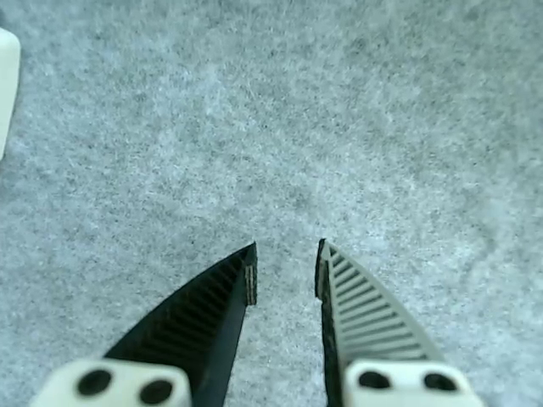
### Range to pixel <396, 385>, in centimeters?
Estimated at 7.4 cm.

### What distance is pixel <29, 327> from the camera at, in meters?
I'd estimate 0.176 m.

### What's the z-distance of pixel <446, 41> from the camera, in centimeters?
The depth is 12.7 cm.

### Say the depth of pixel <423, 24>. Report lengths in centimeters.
12.5 cm.

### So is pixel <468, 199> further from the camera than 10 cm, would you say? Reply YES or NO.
YES

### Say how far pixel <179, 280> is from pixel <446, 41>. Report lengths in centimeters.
I'd say 13.6 cm.

